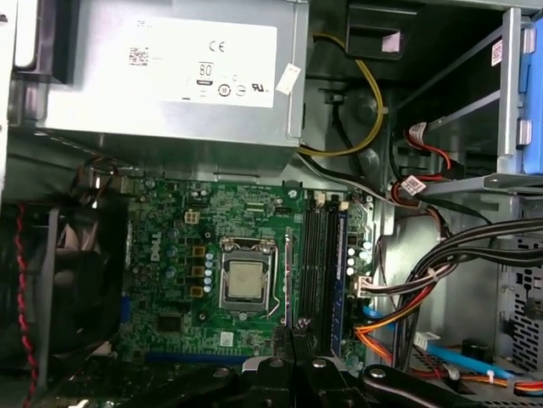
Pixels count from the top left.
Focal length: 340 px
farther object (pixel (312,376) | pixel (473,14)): pixel (473,14)
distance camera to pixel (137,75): 16.9 cm
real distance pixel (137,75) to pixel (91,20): 3.6 cm
